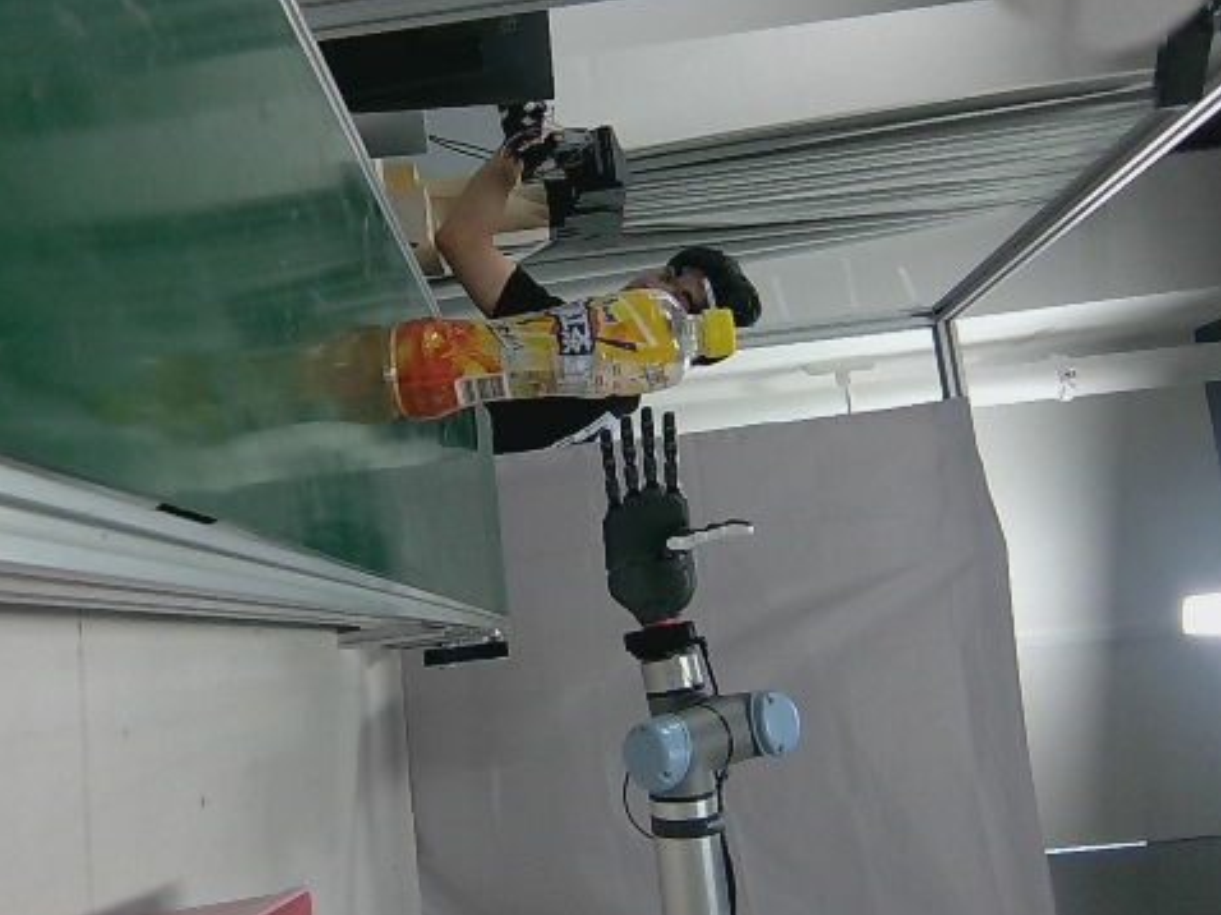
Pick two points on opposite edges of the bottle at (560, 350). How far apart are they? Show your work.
Real size ~ 5.8 cm
Endpoints: (555, 307), (566, 393)
Size in pixels = sqrt((566 - 555)**2 + (393 - 307)**2) = 87 px
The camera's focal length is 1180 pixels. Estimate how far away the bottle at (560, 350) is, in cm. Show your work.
Distance = focal length * real size / size in pixels = 1180 * 5.8 / 87 = 78.7 cm
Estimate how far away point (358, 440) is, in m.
0.60
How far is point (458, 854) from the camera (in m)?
1.79
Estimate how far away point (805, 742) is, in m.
1.77
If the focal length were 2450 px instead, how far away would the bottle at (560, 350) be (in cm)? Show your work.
Distance = focal length * real size / size in pixels = 2450 * 5.8 / 87 = 163.3 cm
